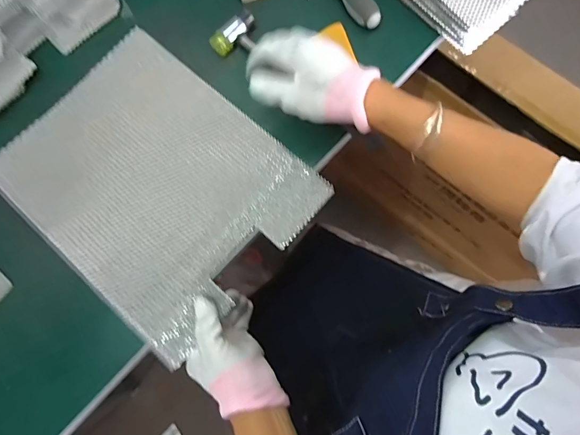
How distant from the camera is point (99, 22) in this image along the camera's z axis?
0.51 metres

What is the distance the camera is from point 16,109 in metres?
0.50

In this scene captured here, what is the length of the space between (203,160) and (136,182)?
7.8 cm

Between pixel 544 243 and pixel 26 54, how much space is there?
0.62m

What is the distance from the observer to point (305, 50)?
339 millimetres

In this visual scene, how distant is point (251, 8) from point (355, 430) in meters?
0.49

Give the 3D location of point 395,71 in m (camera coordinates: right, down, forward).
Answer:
(0.134, -0.185, 0.465)

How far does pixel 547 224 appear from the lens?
310mm

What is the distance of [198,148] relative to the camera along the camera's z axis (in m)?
0.46

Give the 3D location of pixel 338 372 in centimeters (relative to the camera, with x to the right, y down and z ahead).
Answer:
(7.2, 22.1, 56.7)

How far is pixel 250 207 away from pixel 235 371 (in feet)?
0.56

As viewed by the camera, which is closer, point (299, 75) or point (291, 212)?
point (299, 75)

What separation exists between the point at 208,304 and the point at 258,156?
0.17 metres

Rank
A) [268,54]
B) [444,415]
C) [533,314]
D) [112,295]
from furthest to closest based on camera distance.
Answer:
[112,295]
[268,54]
[533,314]
[444,415]

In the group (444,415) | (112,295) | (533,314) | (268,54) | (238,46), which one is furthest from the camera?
(238,46)

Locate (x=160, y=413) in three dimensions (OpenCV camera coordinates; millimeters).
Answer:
(-358, 544, 1149)

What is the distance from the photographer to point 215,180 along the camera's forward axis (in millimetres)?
451

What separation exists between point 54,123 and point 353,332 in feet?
1.61

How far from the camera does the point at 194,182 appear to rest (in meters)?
0.45

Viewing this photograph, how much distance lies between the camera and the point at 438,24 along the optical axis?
44.0 cm

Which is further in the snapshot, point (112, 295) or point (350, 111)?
point (112, 295)

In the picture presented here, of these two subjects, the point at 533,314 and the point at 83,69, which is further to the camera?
the point at 83,69

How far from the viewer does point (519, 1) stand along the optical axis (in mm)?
417
